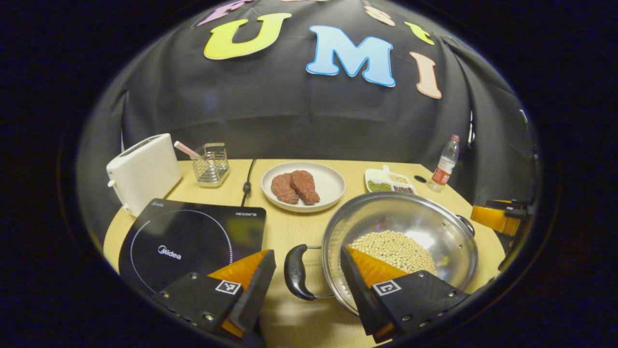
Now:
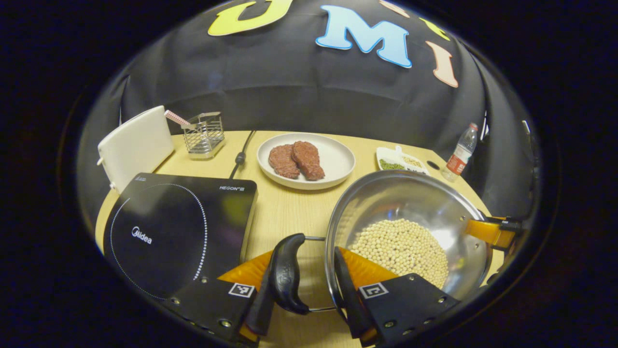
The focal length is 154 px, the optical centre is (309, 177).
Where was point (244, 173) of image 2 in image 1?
[251, 200]
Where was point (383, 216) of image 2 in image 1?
[371, 229]
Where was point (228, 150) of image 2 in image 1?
[233, 179]
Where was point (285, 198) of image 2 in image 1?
[287, 220]
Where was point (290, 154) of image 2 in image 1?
[290, 182]
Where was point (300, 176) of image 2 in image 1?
[299, 201]
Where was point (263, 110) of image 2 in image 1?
[261, 140]
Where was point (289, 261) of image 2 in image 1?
[298, 264]
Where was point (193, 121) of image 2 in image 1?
[200, 151]
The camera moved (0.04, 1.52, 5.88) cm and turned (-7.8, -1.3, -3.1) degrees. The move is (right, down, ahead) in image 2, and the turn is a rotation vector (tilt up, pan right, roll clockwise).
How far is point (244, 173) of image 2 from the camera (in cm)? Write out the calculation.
Same point in image 1: (251, 200)
Lens distortion: small
Corrected for the turn = (251, 200) rotated by (7.8, 1.3, 3.1) degrees = (255, 176)
Parallax in x = 255 - 244 = 11 px
Pixels from centre = 255 - 309 = -54 px
Depth = (focal length * move right - pixels from centre * move ahead) / parallax = (154 * 0.04 - (-54) * 5.88) / 11 = (6.16 - (-317.52)) / 11 = 323.68 / 11 = 29.4 cm
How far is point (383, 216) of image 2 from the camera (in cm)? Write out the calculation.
Same point in image 1: (371, 229)
Lens distortion: too large to triangulate
Depth ~ 22.5 cm
